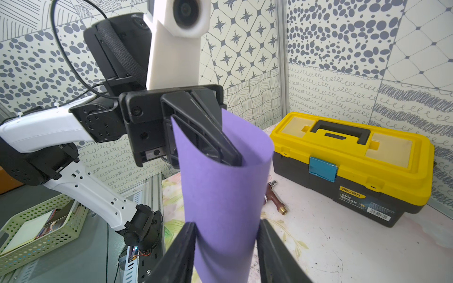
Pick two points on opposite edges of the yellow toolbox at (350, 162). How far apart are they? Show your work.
Real size ≈ 22.3 cm
Edge pixels: (343, 205), (358, 123)
Apparent size = √((358 - 343)² + (205 - 123)²) = 83 px
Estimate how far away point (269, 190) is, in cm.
54.6
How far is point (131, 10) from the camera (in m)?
0.495
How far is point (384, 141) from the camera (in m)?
0.389
